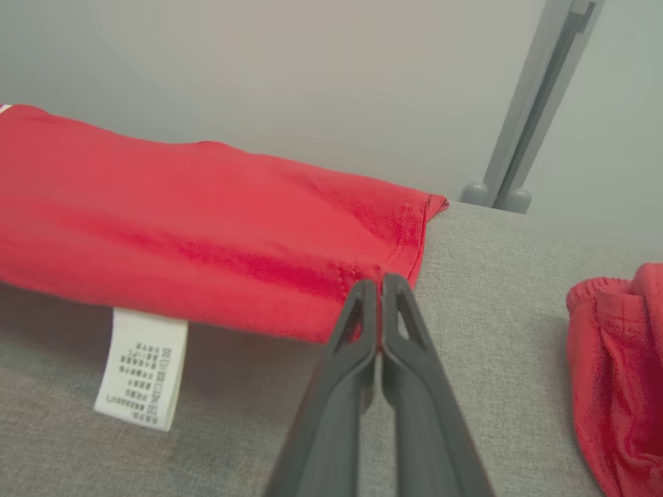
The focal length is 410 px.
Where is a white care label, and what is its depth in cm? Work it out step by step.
Pixel: (149, 336)
Edges: (131, 422), (153, 315)
Apparent size = √((153 − 131)² + (422 − 315)²) = 109 px
Actual size ≈ 3.1 cm
Distance from the camera = focal length × actual size / apparent size = 410 × 3.1 / 109 = 11.7 cm
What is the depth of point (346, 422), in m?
0.066
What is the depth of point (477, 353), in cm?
22.3
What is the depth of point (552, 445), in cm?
19.0
